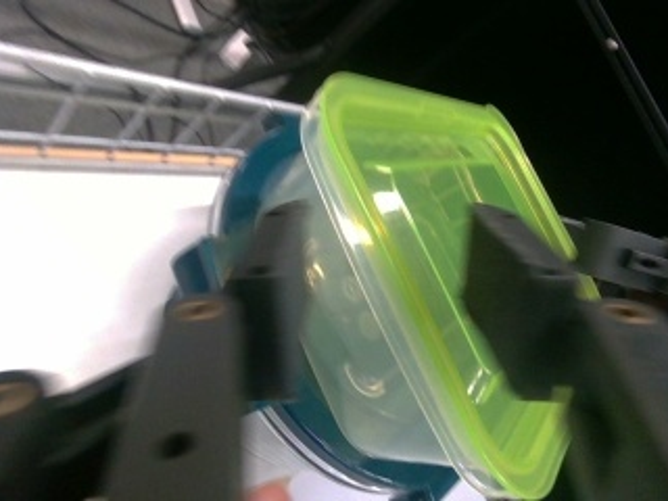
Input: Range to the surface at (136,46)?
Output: about 1381mm
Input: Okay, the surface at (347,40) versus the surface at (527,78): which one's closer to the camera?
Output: the surface at (527,78)
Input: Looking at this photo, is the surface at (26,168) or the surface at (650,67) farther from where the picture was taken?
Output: the surface at (650,67)
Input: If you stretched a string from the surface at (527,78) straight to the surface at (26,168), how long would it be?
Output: about 1241mm
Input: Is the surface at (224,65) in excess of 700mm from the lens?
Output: yes
